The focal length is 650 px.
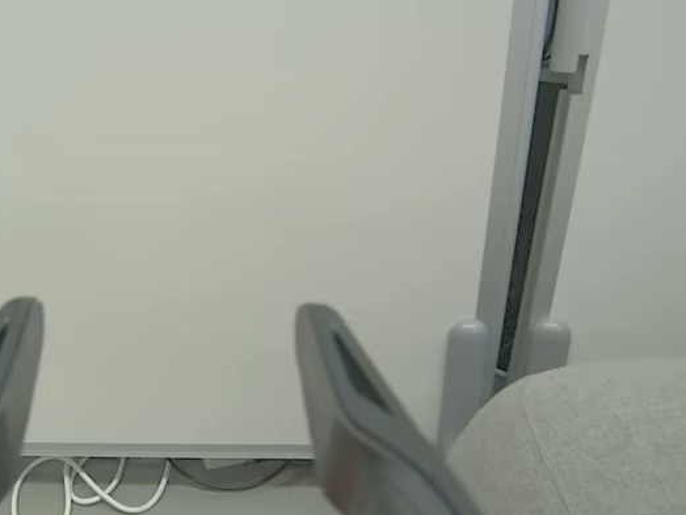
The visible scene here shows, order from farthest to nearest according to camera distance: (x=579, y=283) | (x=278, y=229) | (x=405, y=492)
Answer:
(x=579, y=283), (x=278, y=229), (x=405, y=492)

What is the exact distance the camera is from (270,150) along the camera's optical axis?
2.043 ft

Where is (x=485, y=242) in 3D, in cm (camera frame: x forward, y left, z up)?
(69.2, -13.5, 1.4)

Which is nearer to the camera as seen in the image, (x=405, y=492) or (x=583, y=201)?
(x=405, y=492)

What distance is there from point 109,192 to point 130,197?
0.022 metres

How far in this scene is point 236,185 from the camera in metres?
0.631

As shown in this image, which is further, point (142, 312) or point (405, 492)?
point (142, 312)

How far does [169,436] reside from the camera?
73.4 cm

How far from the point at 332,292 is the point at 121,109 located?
0.926ft

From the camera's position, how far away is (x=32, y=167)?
594 mm

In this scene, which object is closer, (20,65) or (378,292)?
(20,65)

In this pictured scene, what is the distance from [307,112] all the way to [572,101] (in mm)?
236

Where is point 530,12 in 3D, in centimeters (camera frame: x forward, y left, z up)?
(61.3, -15.4, 20.9)

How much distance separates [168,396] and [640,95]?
549mm

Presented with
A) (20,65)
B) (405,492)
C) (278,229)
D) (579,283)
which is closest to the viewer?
(405,492)

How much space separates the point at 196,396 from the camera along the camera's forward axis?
717mm

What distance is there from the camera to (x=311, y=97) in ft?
2.002

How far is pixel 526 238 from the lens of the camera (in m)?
0.706

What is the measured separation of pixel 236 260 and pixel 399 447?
59.6 centimetres

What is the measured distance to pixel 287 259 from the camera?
668mm

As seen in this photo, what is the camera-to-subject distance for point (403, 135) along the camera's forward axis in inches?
25.08

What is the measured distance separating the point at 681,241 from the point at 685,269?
0.033m

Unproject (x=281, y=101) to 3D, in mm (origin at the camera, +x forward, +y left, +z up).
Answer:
(607, 59, 144)
